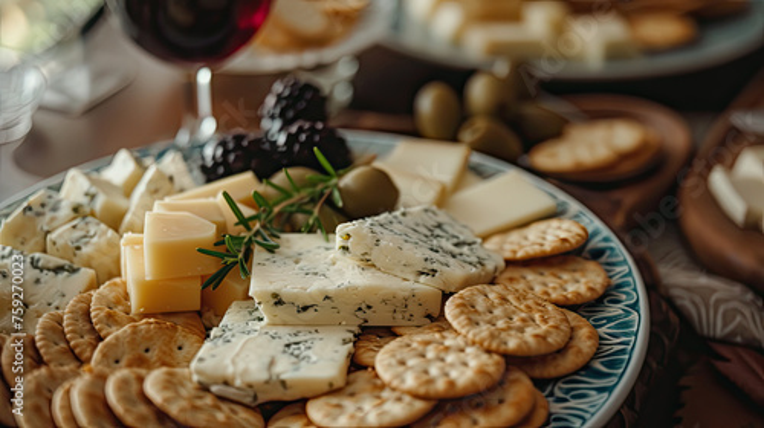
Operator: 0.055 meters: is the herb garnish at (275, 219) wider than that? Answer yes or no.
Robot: no
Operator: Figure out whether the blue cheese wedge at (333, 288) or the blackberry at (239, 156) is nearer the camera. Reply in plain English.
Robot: Checking the blackberry at (239, 156) against the blue cheese wedge at (333, 288), the one with less depth is the blue cheese wedge.
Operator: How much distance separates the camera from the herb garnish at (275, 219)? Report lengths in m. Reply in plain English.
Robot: The camera sees the herb garnish at (275, 219) at a depth of 0.499 meters.
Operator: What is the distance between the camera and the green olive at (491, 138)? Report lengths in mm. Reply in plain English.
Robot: The camera is separated from the green olive at (491, 138) by 641 millimeters.
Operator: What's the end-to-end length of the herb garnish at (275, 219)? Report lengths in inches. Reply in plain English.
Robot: Measured along its longest side, the herb garnish at (275, 219) is about 3.1 inches.
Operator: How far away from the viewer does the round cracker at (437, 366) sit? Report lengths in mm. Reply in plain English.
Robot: The round cracker at (437, 366) has a depth from the camera of 410 millimeters.
